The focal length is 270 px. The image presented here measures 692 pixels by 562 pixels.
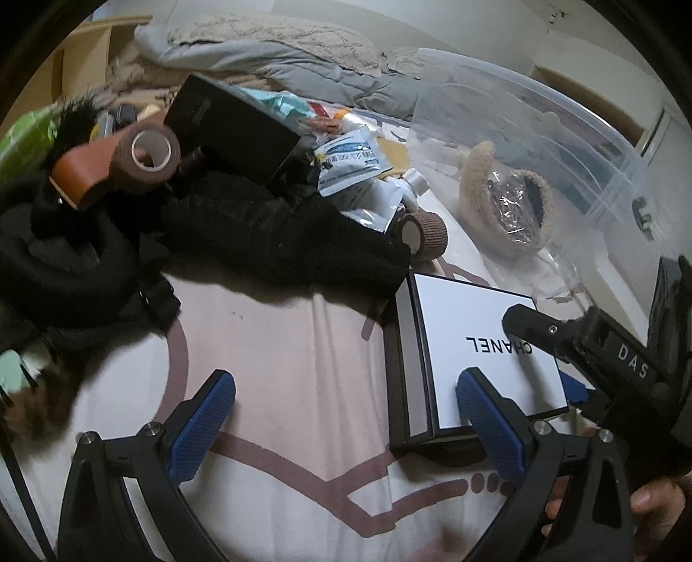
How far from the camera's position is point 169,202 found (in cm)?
13.2

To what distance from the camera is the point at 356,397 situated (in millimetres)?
133

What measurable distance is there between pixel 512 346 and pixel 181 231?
0.205 m

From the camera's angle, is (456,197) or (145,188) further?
(456,197)

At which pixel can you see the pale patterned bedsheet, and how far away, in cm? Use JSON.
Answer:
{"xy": [294, 346], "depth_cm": 14.3}

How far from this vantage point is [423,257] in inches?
8.06

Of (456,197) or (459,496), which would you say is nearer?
(459,496)

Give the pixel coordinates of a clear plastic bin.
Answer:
(562,143)

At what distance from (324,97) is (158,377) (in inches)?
29.41

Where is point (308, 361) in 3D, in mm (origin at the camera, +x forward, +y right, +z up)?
(139, -19, -34)

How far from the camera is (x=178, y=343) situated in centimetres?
12.5

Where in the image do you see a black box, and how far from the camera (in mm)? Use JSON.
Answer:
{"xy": [233, 126], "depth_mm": 131}

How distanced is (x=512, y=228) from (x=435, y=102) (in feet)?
0.667

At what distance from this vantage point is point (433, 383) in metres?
0.108

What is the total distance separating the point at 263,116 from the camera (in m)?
0.129

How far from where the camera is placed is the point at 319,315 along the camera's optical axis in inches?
6.18

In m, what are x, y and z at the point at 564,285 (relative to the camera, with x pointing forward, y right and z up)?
(0.303, 0.339, 0.018)

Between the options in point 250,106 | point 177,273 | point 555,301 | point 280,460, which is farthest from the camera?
point 555,301

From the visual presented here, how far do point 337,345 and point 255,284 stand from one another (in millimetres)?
63

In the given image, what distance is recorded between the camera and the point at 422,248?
200mm
